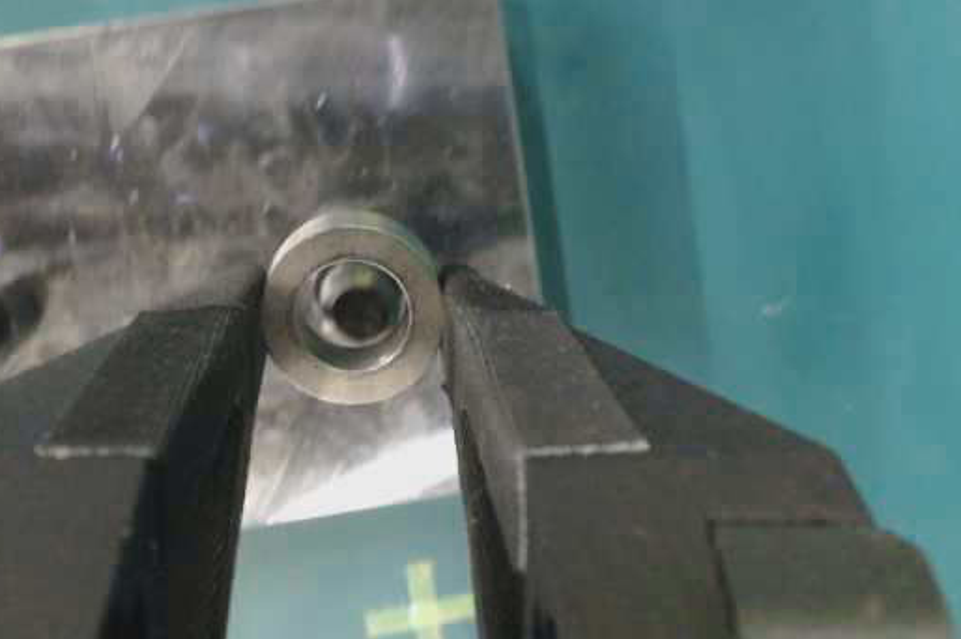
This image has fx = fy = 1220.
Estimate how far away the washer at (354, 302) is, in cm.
16.8
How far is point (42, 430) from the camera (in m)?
0.092
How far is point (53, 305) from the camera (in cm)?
22.9
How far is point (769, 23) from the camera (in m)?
0.253
